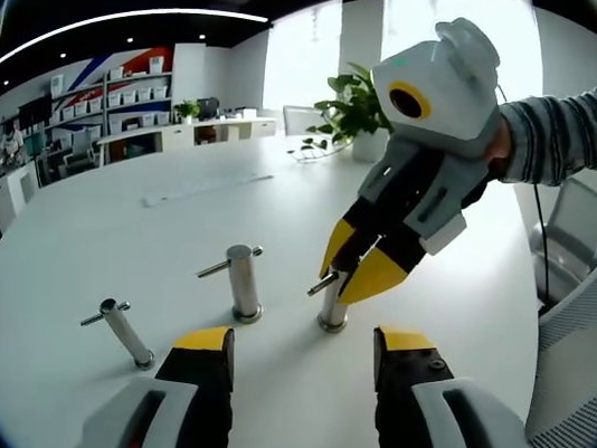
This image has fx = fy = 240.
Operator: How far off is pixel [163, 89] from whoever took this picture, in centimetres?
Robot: 368.9cm.
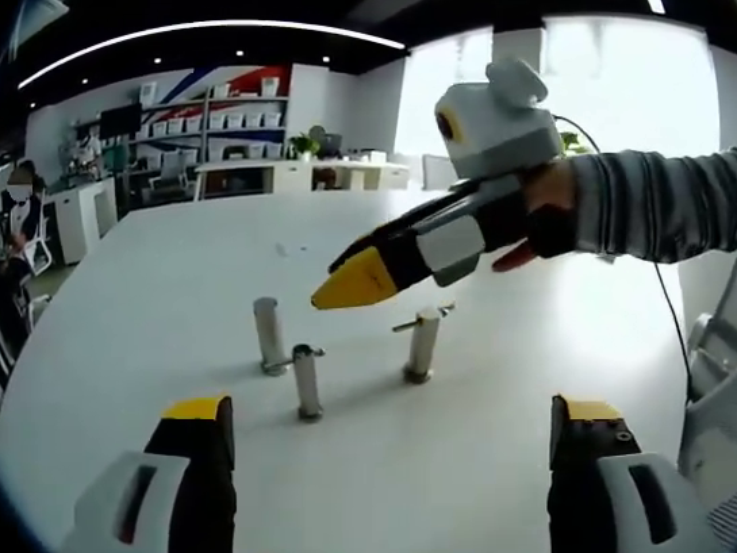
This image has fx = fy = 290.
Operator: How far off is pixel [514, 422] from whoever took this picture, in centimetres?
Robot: 18.7cm.
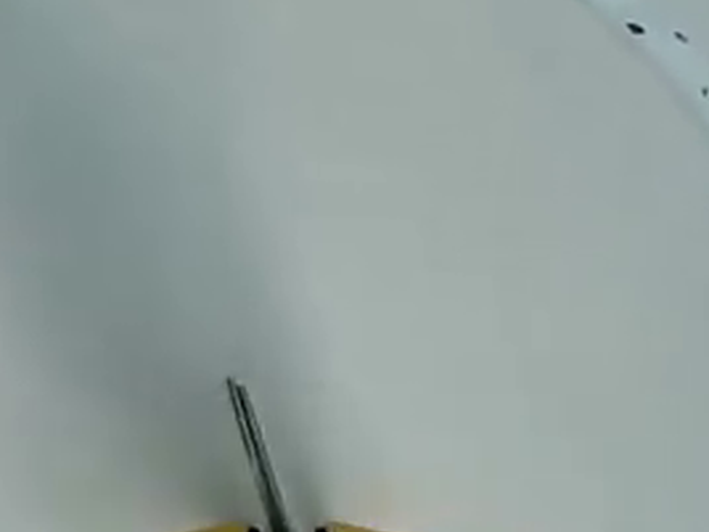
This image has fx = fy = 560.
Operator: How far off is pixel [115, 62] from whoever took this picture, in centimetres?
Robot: 19.0cm.
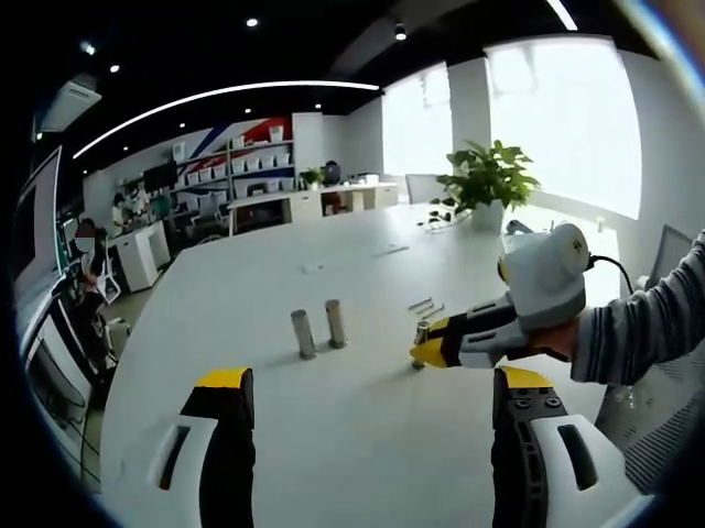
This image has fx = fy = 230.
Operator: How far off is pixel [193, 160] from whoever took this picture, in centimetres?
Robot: 357.3cm.
